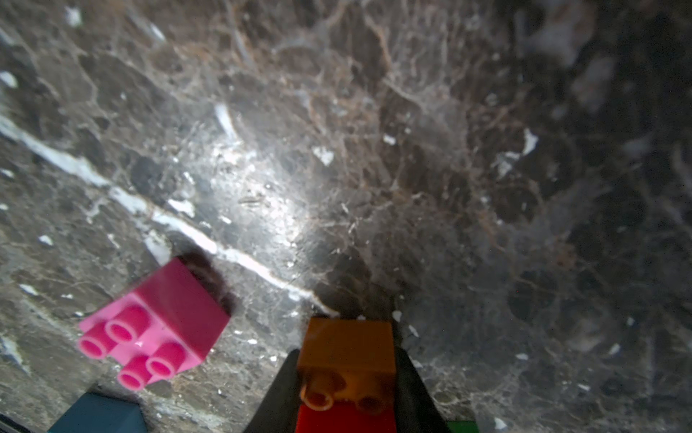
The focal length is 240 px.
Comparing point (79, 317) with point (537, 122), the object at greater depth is point (79, 317).
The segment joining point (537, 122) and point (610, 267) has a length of 51 mm.
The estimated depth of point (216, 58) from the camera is 63 mm.
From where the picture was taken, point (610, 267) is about 74 mm away.
